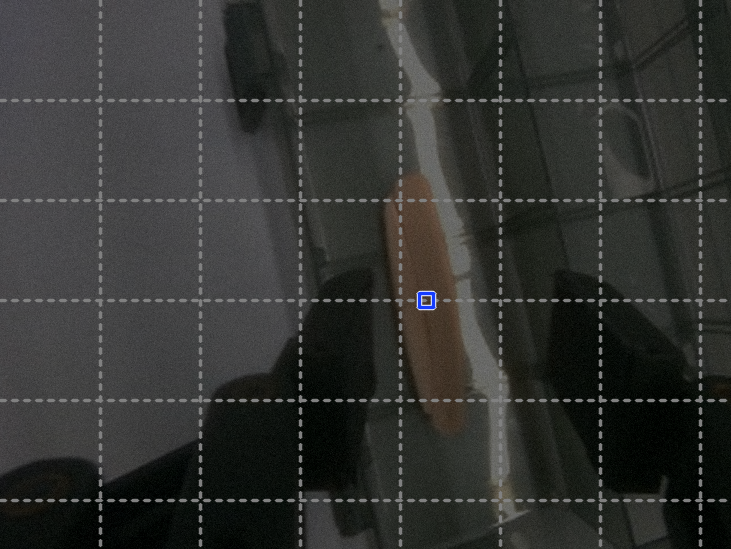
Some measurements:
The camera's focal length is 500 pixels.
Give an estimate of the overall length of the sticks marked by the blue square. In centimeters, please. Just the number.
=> 8.0
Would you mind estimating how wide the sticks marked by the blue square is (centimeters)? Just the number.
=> 1.9
